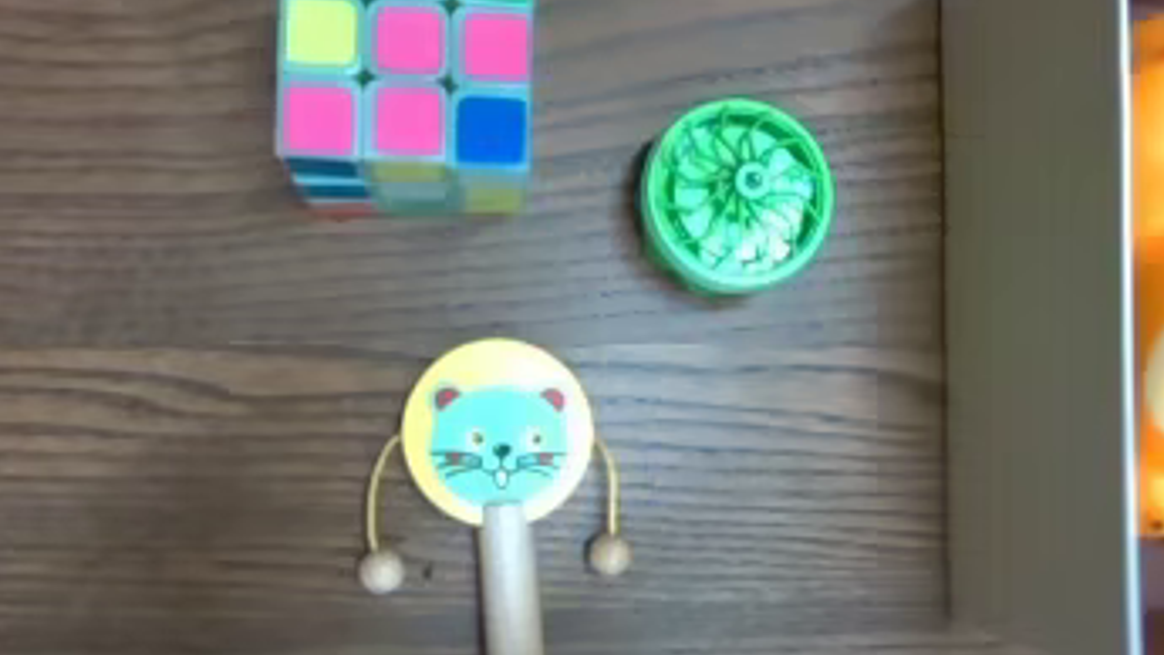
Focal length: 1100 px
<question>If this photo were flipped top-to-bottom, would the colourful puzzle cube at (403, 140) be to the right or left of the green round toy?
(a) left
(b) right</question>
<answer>(a) left</answer>
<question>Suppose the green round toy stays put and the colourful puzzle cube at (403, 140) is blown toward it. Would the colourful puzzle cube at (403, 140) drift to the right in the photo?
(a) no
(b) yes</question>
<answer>(b) yes</answer>
